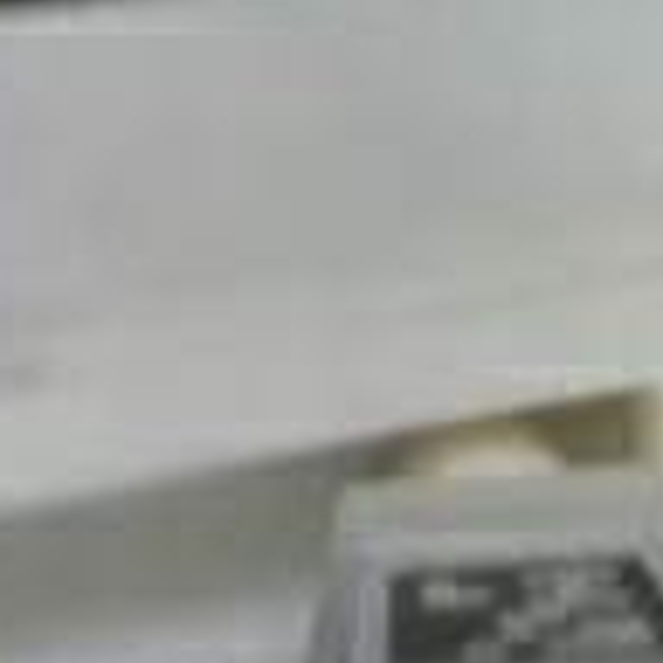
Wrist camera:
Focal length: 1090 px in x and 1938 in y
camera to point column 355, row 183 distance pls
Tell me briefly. Estimated at 0.111 meters.
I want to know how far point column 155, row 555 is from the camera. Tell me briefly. Depth: 0.144 meters.
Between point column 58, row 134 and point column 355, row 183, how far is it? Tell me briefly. Roughly 0.030 meters in a straight line.
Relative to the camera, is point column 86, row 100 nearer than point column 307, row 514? Yes.
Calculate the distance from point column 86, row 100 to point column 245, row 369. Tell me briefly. Just about 0.022 meters.
